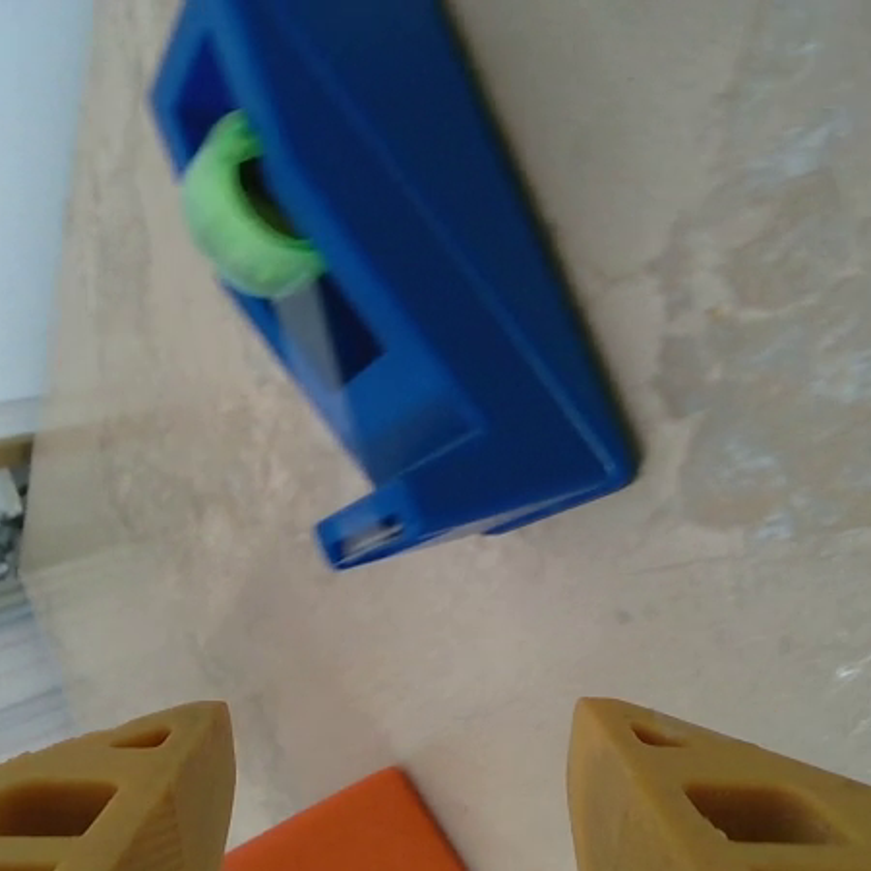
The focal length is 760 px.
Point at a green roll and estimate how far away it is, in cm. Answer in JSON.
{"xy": [237, 223], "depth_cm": 17.2}
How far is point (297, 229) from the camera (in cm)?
17.6
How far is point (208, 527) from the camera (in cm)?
42.6
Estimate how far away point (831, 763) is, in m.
0.170
